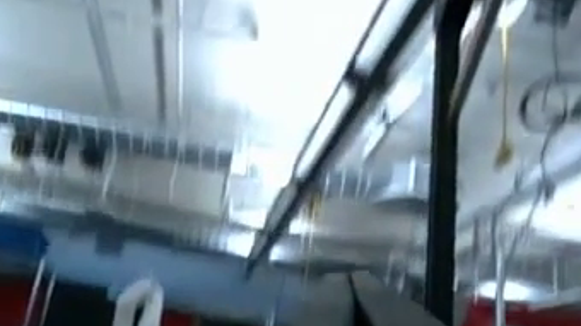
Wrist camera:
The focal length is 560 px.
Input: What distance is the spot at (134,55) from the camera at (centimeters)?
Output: 316cm.
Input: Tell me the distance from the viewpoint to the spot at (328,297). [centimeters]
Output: 9cm.
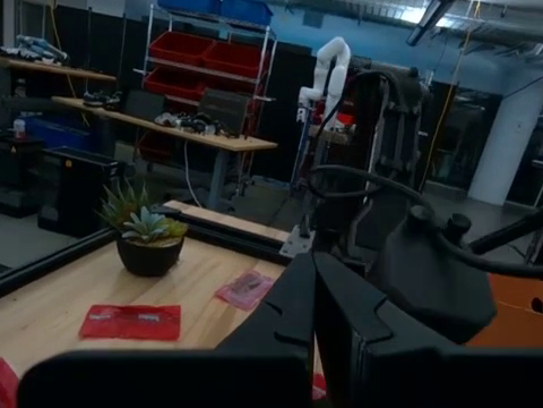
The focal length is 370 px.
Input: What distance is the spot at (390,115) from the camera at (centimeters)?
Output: 37cm.
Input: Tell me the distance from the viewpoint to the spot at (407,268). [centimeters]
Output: 20cm.
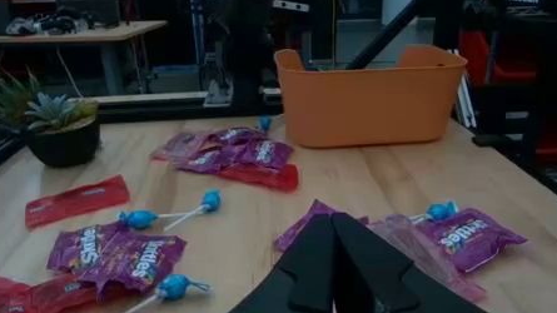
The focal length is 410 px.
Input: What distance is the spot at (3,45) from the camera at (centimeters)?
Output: 246cm.
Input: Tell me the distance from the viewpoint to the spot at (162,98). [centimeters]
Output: 81cm.
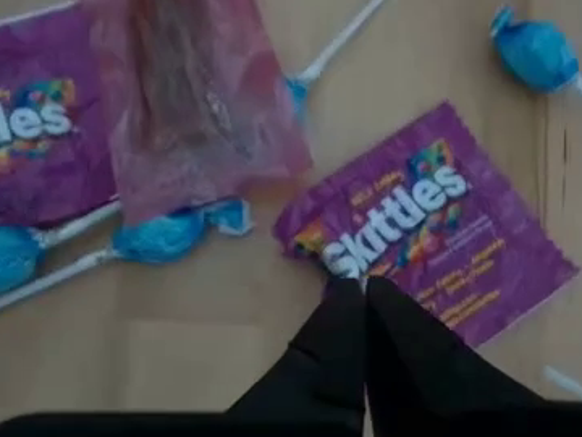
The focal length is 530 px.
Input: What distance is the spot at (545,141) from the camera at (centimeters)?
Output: 18cm.
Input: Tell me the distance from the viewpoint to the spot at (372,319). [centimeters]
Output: 9cm.
